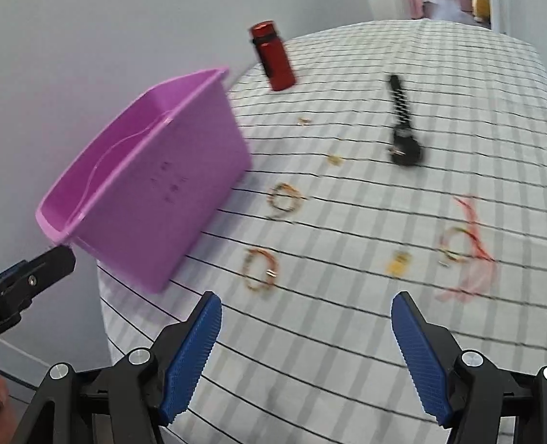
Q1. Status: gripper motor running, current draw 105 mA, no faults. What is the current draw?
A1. The current draw is 105 mA.

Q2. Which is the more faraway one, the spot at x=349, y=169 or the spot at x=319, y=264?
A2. spot at x=349, y=169

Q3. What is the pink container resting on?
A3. The pink container is resting on the checked cloth.

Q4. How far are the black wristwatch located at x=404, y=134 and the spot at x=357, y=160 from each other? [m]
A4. 0.10

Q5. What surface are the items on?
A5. A light patterned cloth

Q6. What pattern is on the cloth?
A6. The cloth has a grid of thin lines with rows of small purplish marks.

